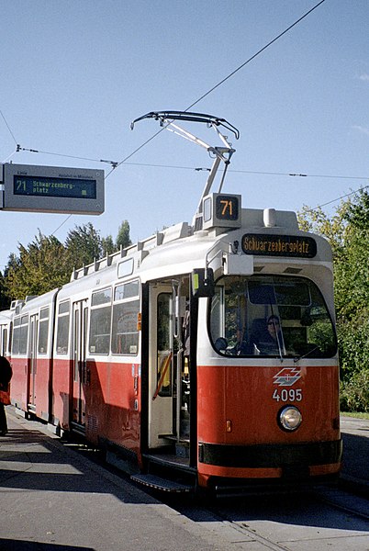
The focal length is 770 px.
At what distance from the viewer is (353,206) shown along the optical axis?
941 inches

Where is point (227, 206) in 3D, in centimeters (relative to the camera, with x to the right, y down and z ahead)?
(51, -83, 919)

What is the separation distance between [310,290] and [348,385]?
14.1 m

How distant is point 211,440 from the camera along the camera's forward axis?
27.9ft

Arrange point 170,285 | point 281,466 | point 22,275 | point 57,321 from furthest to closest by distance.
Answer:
point 22,275 > point 57,321 > point 170,285 > point 281,466

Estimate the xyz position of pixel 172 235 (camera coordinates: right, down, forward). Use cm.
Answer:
(-17, -55, 1052)

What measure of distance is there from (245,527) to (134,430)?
2458mm

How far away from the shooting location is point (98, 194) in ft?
71.6

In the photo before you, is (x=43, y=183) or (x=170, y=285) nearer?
(x=170, y=285)

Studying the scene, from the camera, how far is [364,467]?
1151 cm

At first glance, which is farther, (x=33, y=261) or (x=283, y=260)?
(x=33, y=261)

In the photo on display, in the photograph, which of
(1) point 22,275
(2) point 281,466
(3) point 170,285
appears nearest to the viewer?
(2) point 281,466

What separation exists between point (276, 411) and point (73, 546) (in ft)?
8.89

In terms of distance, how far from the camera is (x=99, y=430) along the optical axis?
39.9 ft

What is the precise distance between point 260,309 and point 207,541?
2677 millimetres

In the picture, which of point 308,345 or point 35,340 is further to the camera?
point 35,340

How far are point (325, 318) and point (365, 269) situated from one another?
12.4 m

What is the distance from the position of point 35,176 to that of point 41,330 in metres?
5.35

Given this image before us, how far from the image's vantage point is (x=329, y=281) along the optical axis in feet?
30.7

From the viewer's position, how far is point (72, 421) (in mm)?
14516

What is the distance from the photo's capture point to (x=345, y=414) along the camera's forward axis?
2119 cm

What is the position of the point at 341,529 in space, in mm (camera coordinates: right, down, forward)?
(1658, 2689, 8148)

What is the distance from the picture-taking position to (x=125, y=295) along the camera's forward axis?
1101 centimetres
